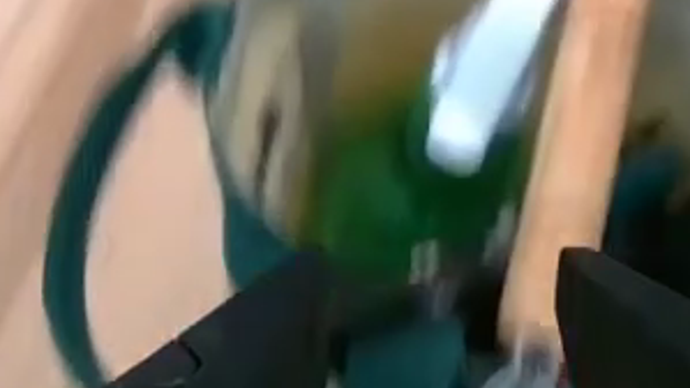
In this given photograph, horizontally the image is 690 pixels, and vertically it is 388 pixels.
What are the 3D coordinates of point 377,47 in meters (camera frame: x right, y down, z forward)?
(0.008, -0.037, 0.185)

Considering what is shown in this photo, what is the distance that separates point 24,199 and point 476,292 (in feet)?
0.70

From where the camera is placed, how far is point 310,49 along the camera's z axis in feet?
0.60

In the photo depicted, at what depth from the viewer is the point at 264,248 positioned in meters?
0.17

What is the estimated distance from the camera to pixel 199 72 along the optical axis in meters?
0.17

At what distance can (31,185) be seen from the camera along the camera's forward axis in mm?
302

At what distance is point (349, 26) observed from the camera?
0.18m

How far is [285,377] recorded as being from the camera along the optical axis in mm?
81

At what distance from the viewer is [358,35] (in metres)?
0.18

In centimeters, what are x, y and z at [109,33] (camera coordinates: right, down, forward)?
(-11.0, -7.5, 35.1)

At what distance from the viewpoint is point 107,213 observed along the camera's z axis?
30.1 centimetres

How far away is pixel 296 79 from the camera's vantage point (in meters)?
0.18

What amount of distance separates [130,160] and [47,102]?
47mm

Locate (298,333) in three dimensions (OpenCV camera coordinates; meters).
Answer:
(-0.005, 0.016, 0.086)

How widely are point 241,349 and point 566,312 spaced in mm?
48
